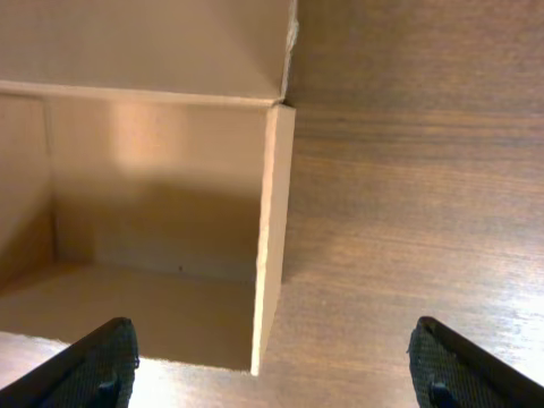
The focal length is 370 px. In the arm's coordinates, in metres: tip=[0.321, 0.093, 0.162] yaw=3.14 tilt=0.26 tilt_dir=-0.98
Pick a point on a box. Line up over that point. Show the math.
Box: pixel (101, 166)
Spot straight below the gripper: (313, 195)
Gap right in the picture ≈ -0.162 m
Gap up in the picture ≈ 0.016 m
Picture right, in the arm's axes = (cos(yaw), sin(yaw)) = (cos(3.14), sin(3.14)) = (-1.000, 0.002)
Picture up, in the arm's axes = (-sin(yaw), cos(yaw)) = (-0.002, -1.000)
Move = gap right · picture right + gap up · picture up = -0.162 · (-1.000, 0.002) + 0.016 · (-0.002, -1.000) = (0.162, -0.016) m
Target = tip + move = (0.321, 0.093) + (0.162, -0.016) = (0.483, 0.077) m
Distance to move = √(0.162² + (-0.016)²) = 0.163 m
Lined up already (within 0.02 m)? 0.163 ≥ 0.02, so no
